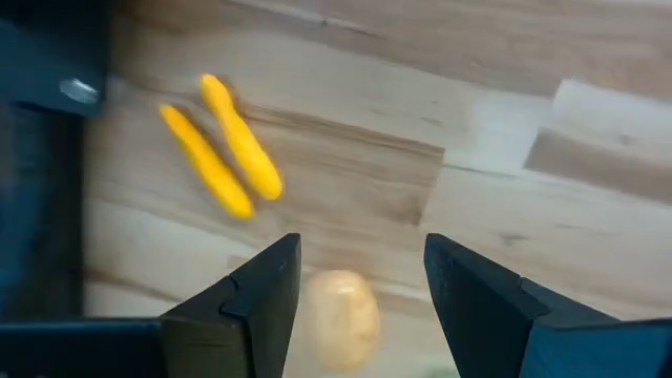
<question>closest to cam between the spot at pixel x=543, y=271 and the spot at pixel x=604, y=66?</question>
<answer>The spot at pixel x=604, y=66.</answer>
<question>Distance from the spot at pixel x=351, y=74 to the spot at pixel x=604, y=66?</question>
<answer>0.112 metres.</answer>
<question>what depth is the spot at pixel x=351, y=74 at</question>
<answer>0.157 metres.</answer>
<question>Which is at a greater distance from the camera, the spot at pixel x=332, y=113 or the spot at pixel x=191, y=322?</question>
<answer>The spot at pixel x=332, y=113.</answer>
